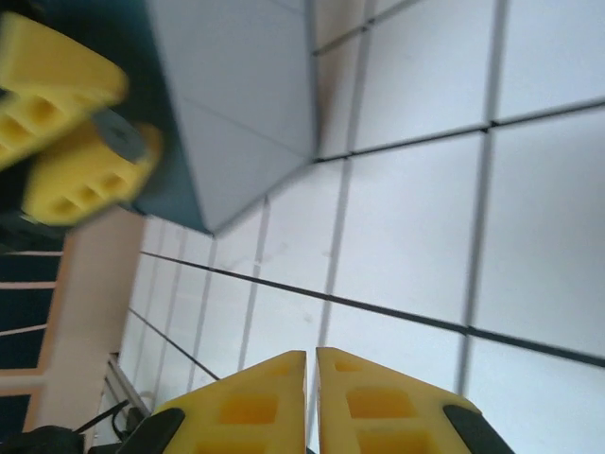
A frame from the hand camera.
Q: So how far away from us is point (26, 199) in this picture?
A: 16.0cm
Q: depth of point (546, 389)
A: 14.5cm
Q: Depth reading at point (36, 297)?
A: 62.6cm
Q: I'd like the distance from the camera to point (499, 302).
A: 16.5cm
Q: Depth of point (191, 340) from the viewer?
A: 41.7cm
Q: For this image, determine the depth of point (423, 167).
A: 21.1cm
Q: In this picture, how far from the camera is point (58, 357)?
A: 64.8cm
Q: Estimate the real-world distance between point (499, 302) and point (26, 199).
A: 21.2cm
